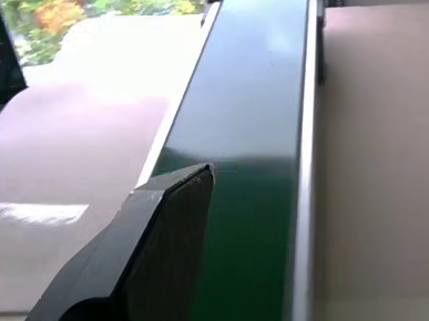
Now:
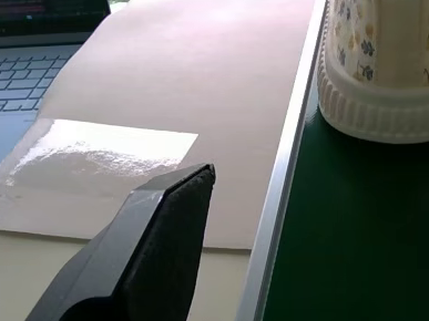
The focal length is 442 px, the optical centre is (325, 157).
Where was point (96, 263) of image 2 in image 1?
on the gripper
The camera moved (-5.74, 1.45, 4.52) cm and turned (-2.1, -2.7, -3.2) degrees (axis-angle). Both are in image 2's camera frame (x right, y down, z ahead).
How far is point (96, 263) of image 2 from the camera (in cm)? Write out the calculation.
Match in image 1: it moves with the camera, so can't triangulate
Depth by eye ≈ 6.3 cm
